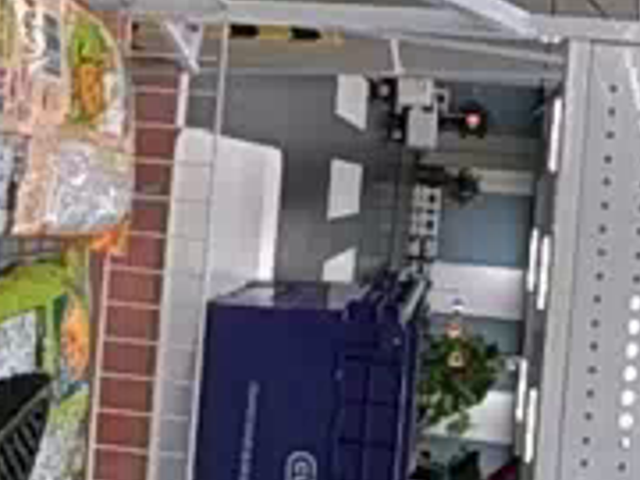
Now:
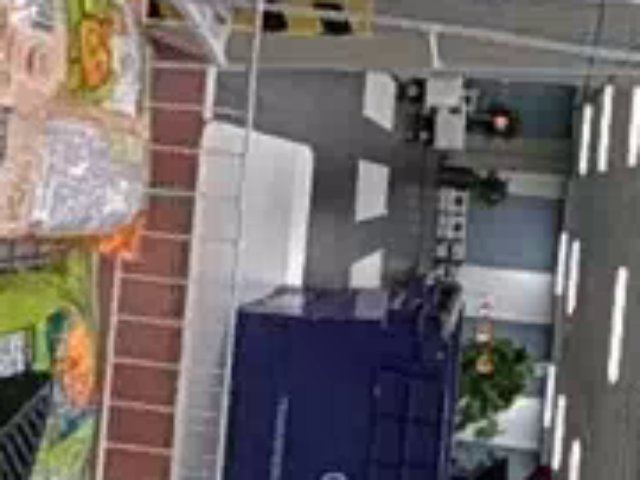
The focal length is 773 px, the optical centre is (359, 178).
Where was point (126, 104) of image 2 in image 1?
[114, 126]
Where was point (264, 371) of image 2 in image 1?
[235, 357]
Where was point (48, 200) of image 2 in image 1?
[56, 205]
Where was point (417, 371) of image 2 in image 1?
[379, 358]
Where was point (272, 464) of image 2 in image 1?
[242, 444]
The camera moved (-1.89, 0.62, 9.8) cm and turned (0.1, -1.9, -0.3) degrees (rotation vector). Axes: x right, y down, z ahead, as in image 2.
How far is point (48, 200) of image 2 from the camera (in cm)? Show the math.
In image 1: (56, 205)
Lens distortion: small
Corrected for the turn = (56, 205) rotated by (-0.1, 1.9, 0.3) degrees = (85, 205)
Shift in x = 85 − 48 = 37 px
Pixels from centre = 85 − 359 = -274 px
Depth = (focal length × move right − pixels from centre × move ahead) / shift = (773 × (-1.89) − (-274) × 9.8) / 37 = (-1460.97 − (-2685.2)) / 37 = 1224.23 / 37 = 33.1 cm
